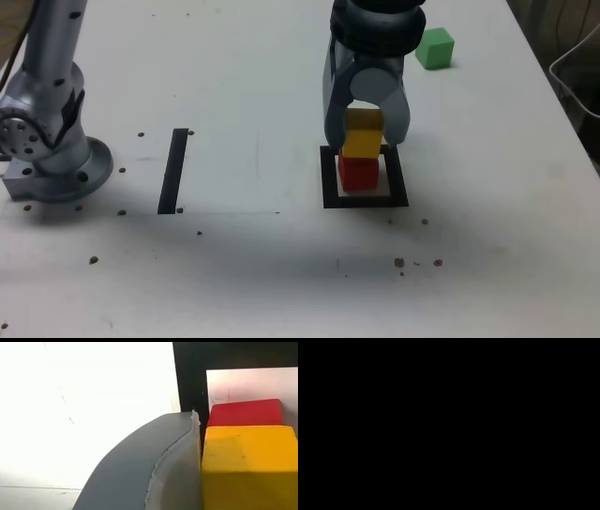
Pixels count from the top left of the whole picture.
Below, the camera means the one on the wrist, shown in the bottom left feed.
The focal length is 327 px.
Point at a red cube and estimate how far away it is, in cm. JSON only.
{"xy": [244, 414], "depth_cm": 18.0}
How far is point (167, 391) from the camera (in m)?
0.201
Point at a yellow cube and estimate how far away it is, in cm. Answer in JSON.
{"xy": [253, 482], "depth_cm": 12.1}
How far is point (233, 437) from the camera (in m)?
0.142
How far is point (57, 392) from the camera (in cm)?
21.2
